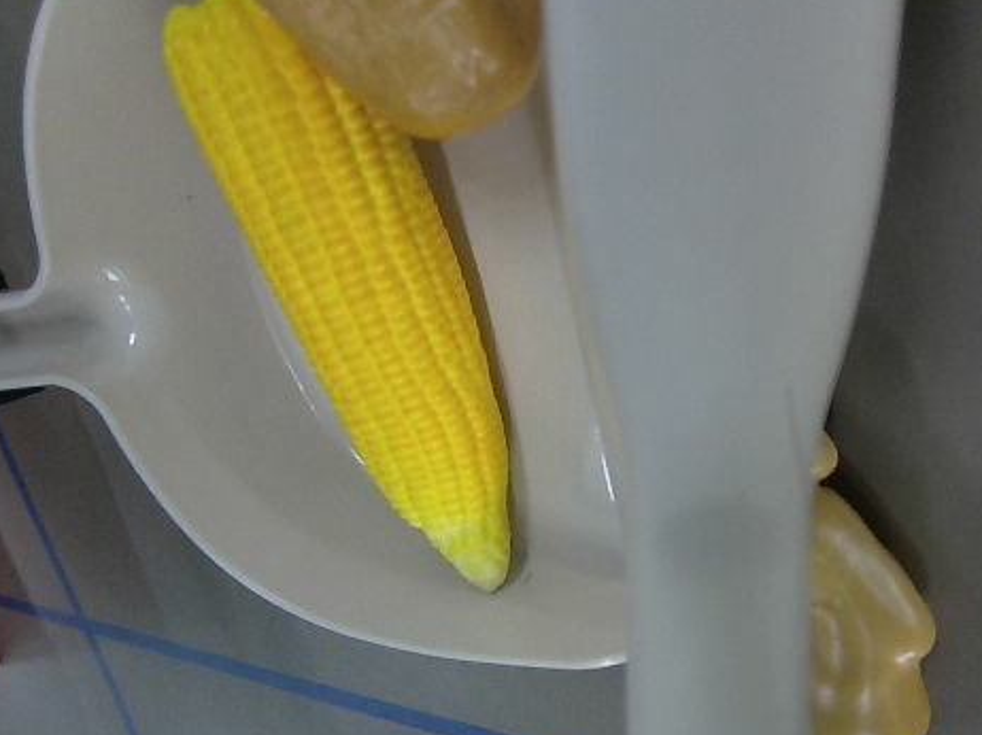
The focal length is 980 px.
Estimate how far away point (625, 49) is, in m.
0.127
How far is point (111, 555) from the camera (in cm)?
50.6
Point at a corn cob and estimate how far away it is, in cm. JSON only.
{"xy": [322, 181], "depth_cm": 22.3}
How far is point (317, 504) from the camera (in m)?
0.317
